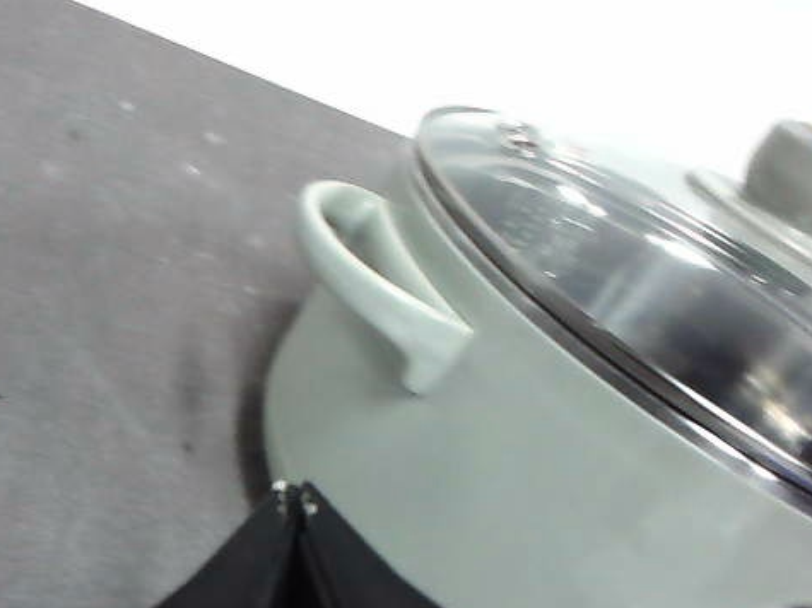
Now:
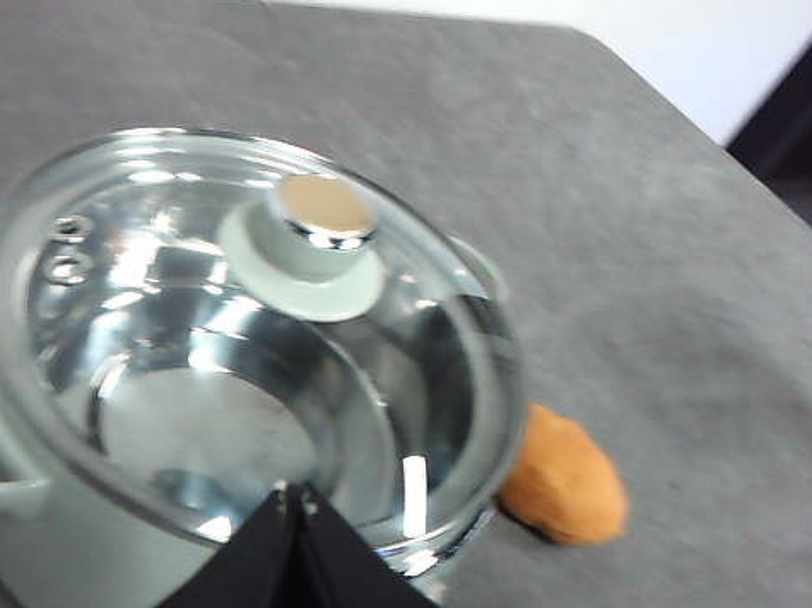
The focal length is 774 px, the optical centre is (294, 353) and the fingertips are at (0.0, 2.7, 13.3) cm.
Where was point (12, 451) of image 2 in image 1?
[430, 295]
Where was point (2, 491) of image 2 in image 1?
[426, 313]
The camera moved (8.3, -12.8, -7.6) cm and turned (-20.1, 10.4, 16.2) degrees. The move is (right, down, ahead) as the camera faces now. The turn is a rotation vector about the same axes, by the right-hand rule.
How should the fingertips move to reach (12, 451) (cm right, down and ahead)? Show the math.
In image 1: (430, 295)
Lens distortion: small
With the camera's turn undone = (430, 295) rotated by (20.1, -10.4, -16.2) degrees = (231, -12)
Disparity in y = -12 − 451 = -463 px
Pixels from centre = -12 − 353 = -365 px
Depth = (focal length × move down − pixels from centre × move ahead) ÷ disparity = (774 × (-12.8) − (-365) × (-7.6)) ÷ (-463) = (-9907.2 − 2774) ÷ (-463) = -12681.2 ÷ (-463) = 27.4 cm
Right of the camera = (x − centre x) × depth ÷ focal length = (12 − 294) × 27.4 ÷ 774 = -10.0 cm
Down from the camera = (y − centre y) × depth ÷ focal length = (451 − 353) × 27.4 ÷ 774 = 3.5 cm
From the fingertips = (right, down, depth) − fingertips = (-10.0, 3.5, 27.4) − (0.0, 2.7, 13.3) = (-10.0, 0.8, 14.1) cm
Would closing now pinch that exact spot? no
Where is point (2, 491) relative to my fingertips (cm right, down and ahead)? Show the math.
In image 1: (426, 313)
Lens distortion: small
With the camera's turn undone = (426, 313) rotated by (20.1, -10.4, -16.2) degrees = (232, 10)
Disparity in y = 10 − 491 = -481 px
Pixels from centre = 10 − 353 = -343 px
Depth = (focal length × move down − pixels from centre × move ahead) ÷ disparity = (774 × (-12.8) − (-343) × (-7.6)) ÷ (-481) = (-9907.2 − 2606.8) ÷ (-481) = -12514 ÷ (-481) = 26.0 cm
Right of the camera = (x − centre x) × depth ÷ focal length = (2 − 294) × 26.0 ÷ 774 = -9.8 cm
Down from the camera = (y − centre y) × depth ÷ focal length = (491 − 353) × 26.0 ÷ 774 = 4.6 cm
From the fingertips = (right, down, depth) − fingertips = (-9.8, 4.6, 26.0) − (0.0, 2.7, 13.3) = (-9.8, 1.9, 12.7) cm
Would closing now pinch that exact spot? no
